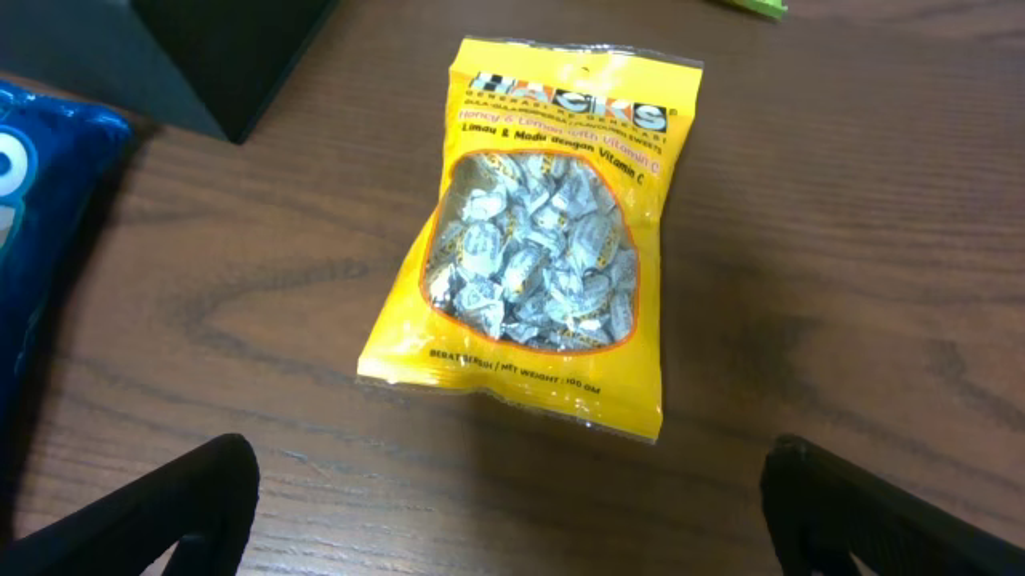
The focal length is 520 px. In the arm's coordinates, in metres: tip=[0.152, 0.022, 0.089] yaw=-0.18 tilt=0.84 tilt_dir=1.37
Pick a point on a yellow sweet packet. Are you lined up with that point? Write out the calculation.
Yellow sweet packet: at (518, 319)
Spot straight below the gripper: (501, 493)
Offset right in the picture ~ 0.005 m
Offset up in the picture ~ 0.057 m
Picture right, in the arm's axes = (cos(yaw), sin(yaw)) = (cos(-0.18), sin(-0.18)) = (0.984, -0.179)
Picture up, in the arm's axes = (-sin(yaw), cos(yaw)) = (0.179, 0.984)
Move = offset right * picture right + offset up * picture up = 0.005 * (0.984, -0.179) + 0.057 * (0.179, 0.984) = (0.015, 0.055) m
Target = tip + move = (0.152, 0.022) + (0.015, 0.055) = (0.167, 0.077) m
Length of the move = sqrt(0.015**2 + 0.055**2) = 0.057 m
Lined up (within 0.02 m)? 0.057 >= 0.02, so no
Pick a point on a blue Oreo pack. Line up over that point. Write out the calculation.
Blue Oreo pack: at (66, 136)
Spot straight below the gripper: (501, 493)
Offset right in the picture ~ -0.176 m
Offset up in the picture ~ 0.129 m
Picture right, in the arm's axes = (cos(yaw), sin(yaw)) = (cos(-0.18), sin(-0.18)) = (0.984, -0.179)
Picture up, in the arm's axes = (-sin(yaw), cos(yaw)) = (0.179, 0.984)
Move = offset right * picture right + offset up * picture up = -0.176 * (0.984, -0.179) + 0.129 * (0.179, 0.984) = (-0.150, 0.158) m
Target = tip + move = (0.152, 0.022) + (-0.150, 0.158) = (0.002, 0.180) m
Length of the move = sqrt((-0.150)**2 + 0.158**2) = 0.218 m
Lined up to begin with (within 0.02 m)? 0.218 >= 0.02, so no
